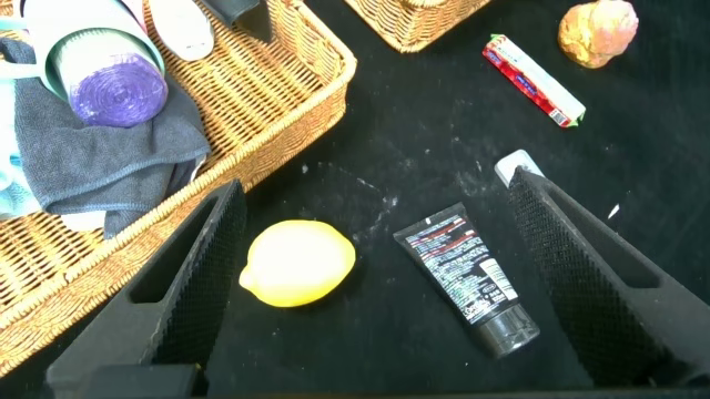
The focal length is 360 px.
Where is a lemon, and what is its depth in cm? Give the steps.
Pixel: (302, 254)
Edges: (265, 301), (326, 224)
Size in pixels = √((326 − 265)² + (301 − 224)²) = 98 px
Real size ≈ 7.2 cm
Depth = focal length × real size ÷ size in pixels = 360 × 7.2 ÷ 98 = 26.4 cm
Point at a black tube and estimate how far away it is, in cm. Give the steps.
Pixel: (439, 239)
Edges: (427, 219), (509, 353)
Size in pixels = √((509 − 427)² + (353 − 219)²) = 157 px
Real size ≈ 12.8 cm
Depth = focal length × real size ÷ size in pixels = 360 × 12.8 ÷ 157 = 29.4 cm
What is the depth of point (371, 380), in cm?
28.7
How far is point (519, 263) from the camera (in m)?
0.34
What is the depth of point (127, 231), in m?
0.24
